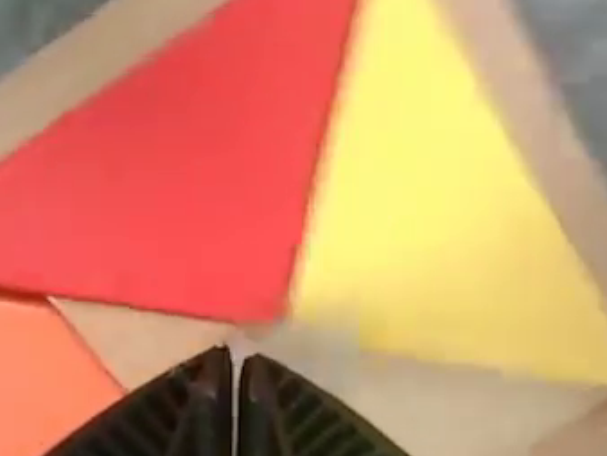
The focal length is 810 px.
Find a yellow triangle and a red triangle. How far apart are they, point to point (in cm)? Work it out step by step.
Yellow triangle: at (439, 254), depth ≈ 13.5 cm
Red triangle: at (158, 198), depth ≈ 12.9 cm
Difference across the image ≈ 4.7 cm
Depth difference = 13.5 - 12.9 = 0.6 cm
Straight-line distance = √(difference across the image² + depth difference²) = √(4.7² + 0.6²) = 4.7 cm
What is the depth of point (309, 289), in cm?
13.5
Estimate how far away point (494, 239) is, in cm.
13.6
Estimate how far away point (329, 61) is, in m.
0.126
